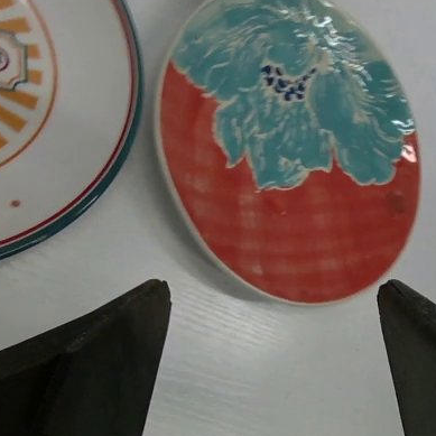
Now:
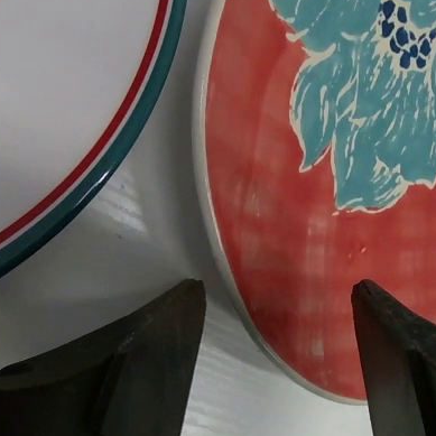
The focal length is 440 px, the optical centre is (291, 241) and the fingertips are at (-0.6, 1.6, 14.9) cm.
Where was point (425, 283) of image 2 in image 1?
[337, 233]
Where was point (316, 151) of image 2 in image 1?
[237, 155]
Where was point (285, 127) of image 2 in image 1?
[212, 143]
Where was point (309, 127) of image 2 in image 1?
[229, 142]
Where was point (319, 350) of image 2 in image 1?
[258, 270]
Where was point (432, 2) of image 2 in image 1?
[298, 61]
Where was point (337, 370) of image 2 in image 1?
[275, 282]
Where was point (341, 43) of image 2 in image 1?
[240, 93]
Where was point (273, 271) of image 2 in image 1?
[219, 224]
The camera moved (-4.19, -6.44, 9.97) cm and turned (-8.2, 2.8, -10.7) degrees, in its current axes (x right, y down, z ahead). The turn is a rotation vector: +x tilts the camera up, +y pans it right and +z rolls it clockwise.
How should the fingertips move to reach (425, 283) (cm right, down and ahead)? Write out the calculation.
Match in image 1: (337, 233)
Lens distortion: small
Without the rotation = (337, 233) rotated by (8.2, -2.8, 10.7) degrees = (322, 177)
Disparity in y = 177 − 283 = -106 px
Pixels from centre = 177 − 241 = -64 px
Depth = (focal length × move down − pixels from centre × move ahead) / disparity = (440 × (-6.44) − (-64) × 9.97) / (-106) = (-2833.6 − (-638.08)) / (-106) = -2195.52 / (-106) = 20.7 cm
Right of the camera = (x − centre x) × depth / focal length = (425 − 291) × 20.7 / 440 = 6.3 cm
Down from the camera = (y − centre y) × depth / focal length = (283 − 241) × 20.7 / 440 = 2.0 cm
Offset = (right, down, depth) − fingertips = (6.3, 2.0, 20.7) − (-0.6, 1.6, 14.9) = (6.9, 0.4, 5.8) cm
Between the fingers? no
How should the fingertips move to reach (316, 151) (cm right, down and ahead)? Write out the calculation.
Match in image 1: (237, 155)
Lens distortion: small
Without the rotation = (237, 155) rotated by (8.2, -2.8, 10.7) degrees = (236, 76)
Disparity in x = 236 − 316 = -80 px
Pixels from centre = 236 − 291 = -55 px
Depth = (focal length × move right − pixels from centre × move ahead) / disparity = (440 × (-4.19) − (-55) × 9.97) / (-80) = (-1843.6 − (-548.35)) / (-80) = -1295.25 / (-80) = 16.2 cm
Right of the camera = (x − centre x) × depth / focal length = (316 − 291) × 16.2 / 440 = 0.9 cm
Down from the camera = (y − centre y) × depth / focal length = (151 − 241) × 16.2 / 440 = -3.3 cm
Offset = (right, down, depth) − fingertips = (0.9, -3.3, 16.2) − (-0.6, 1.6, 14.9) = (1.5, -4.9, 1.3) cm
Between the fingers? no
